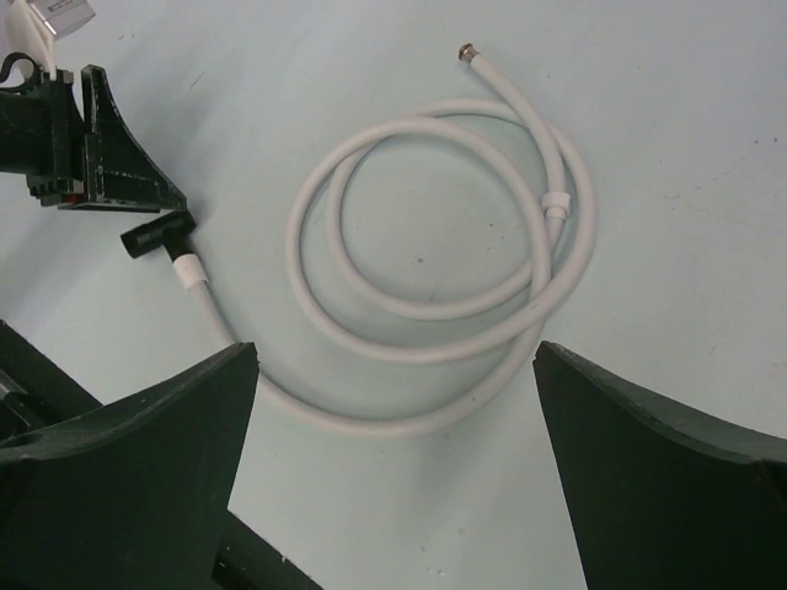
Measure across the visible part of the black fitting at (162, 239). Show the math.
True span ≈ 6.3 cm
Opposite edges: (129, 254), (196, 226)
Apparent span = sqrt((196 - 129)^2 + (254 - 226)^2) = 73 px
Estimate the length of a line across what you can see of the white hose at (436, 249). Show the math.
True span ≈ 32.1 cm
Opposite edges: (280, 406), (556, 130)
Apparent span = sqrt((556 - 280)^2 + (406 - 130)^2) = 390 px
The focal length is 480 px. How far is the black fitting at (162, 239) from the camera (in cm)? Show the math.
Distance from the camera = focal length * true span / apparent span = 480 * 6.3 / 73 = 41.4 cm
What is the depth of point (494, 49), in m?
0.46
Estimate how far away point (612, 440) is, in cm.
9.6
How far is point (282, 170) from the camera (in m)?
0.46
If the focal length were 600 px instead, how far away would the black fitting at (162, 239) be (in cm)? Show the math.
Distance from the camera = focal length * true span / apparent span = 600 * 6.3 / 73 = 51.8 cm
